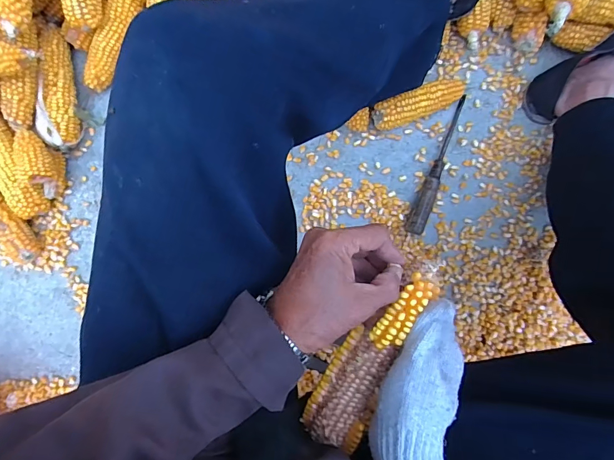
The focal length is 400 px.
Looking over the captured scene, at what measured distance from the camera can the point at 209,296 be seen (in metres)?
0.28

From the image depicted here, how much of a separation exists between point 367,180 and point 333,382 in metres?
0.37

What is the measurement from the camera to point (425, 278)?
0.983 feet

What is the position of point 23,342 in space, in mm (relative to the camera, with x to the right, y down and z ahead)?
(-457, 182, 645)

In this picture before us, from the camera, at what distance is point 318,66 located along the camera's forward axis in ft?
1.10

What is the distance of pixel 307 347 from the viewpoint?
26.7 centimetres

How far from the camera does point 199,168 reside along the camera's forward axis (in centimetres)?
26.6

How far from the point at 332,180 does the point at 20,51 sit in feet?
1.50

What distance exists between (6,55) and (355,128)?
0.48 metres

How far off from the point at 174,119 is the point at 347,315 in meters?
0.17

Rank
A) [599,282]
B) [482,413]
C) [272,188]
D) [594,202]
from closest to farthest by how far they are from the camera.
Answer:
[272,188], [482,413], [599,282], [594,202]

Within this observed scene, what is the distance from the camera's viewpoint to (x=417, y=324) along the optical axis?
0.967ft

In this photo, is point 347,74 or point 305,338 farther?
point 347,74

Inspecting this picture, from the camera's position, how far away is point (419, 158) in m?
0.62

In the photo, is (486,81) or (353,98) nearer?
(353,98)

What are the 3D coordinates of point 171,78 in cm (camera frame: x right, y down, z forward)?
(-8.5, -9.4, 24.9)

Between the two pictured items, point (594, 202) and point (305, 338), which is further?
point (594, 202)

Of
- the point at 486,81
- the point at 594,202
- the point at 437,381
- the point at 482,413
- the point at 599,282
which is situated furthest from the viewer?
the point at 486,81

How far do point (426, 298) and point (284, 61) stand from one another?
0.668ft

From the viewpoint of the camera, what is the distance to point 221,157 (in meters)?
0.27

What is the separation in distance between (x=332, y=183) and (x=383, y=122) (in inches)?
4.69

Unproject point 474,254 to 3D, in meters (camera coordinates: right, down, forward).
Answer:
(0.258, 0.037, 0.617)

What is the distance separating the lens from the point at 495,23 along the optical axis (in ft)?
1.98
